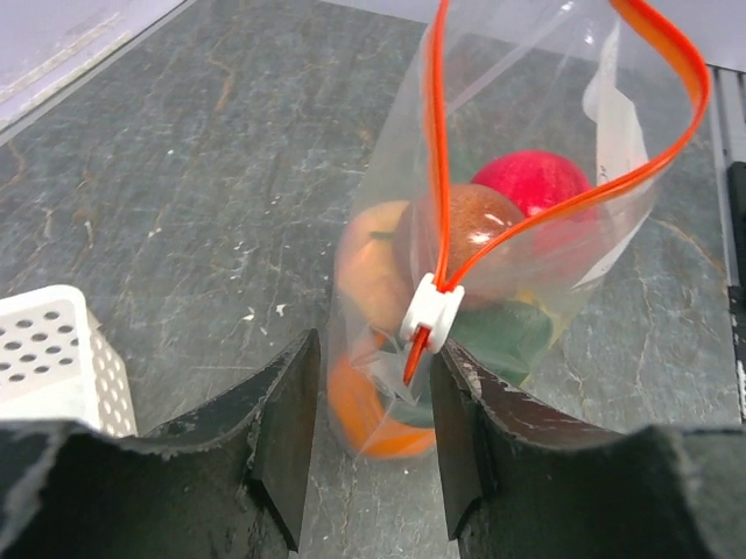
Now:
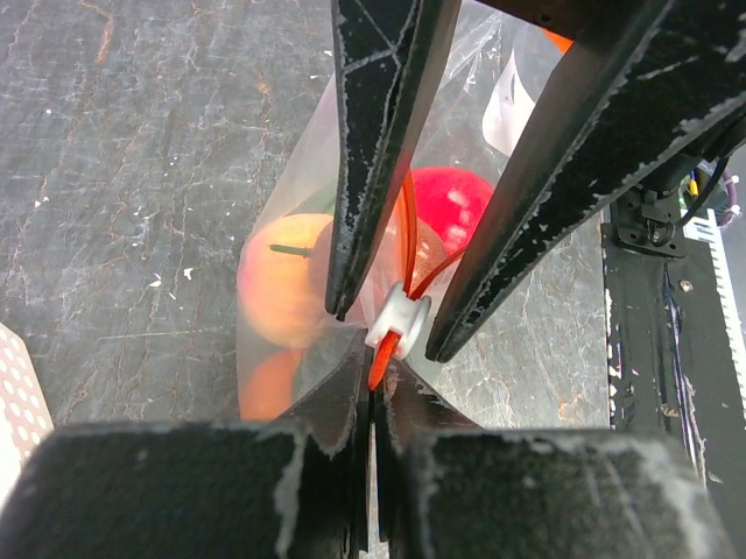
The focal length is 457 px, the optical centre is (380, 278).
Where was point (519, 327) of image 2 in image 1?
[632, 397]
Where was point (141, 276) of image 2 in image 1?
[236, 309]
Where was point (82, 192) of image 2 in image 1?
[190, 225]
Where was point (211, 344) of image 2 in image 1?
hidden
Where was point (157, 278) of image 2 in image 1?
[251, 312]
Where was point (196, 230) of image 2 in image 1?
[291, 267]
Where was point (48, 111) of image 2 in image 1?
[170, 151]
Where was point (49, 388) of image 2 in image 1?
[141, 412]
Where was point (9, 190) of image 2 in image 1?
[129, 220]
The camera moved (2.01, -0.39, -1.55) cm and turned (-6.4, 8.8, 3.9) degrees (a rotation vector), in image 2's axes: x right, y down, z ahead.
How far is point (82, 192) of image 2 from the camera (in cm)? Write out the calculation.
Match in image 1: (190, 225)
Lens distortion: small
Corrected for the turn = (190, 225) rotated by (6.4, -8.8, -3.9) degrees = (91, 183)
Shift in x = 91 - 82 = 9 px, too small to triangulate
Depth ≈ 38.4 cm
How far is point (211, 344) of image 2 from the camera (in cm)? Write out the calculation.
Match in image 1: hidden, so can't triangulate
Depth ≈ 33.6 cm
